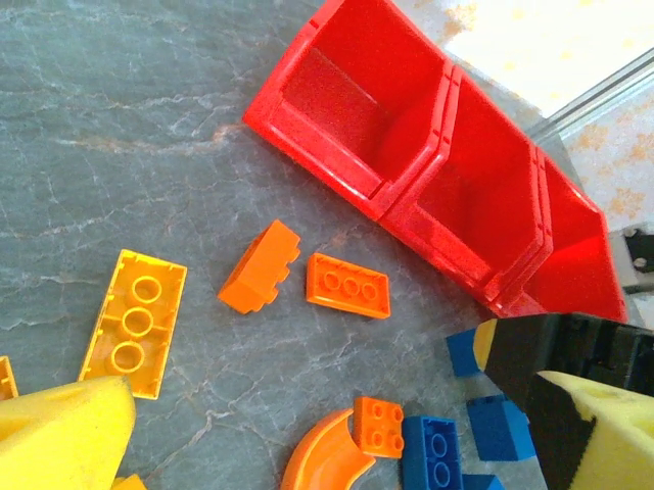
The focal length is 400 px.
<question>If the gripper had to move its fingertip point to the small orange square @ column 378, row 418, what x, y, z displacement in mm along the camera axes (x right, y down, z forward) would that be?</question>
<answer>(33, 69, 148)</answer>
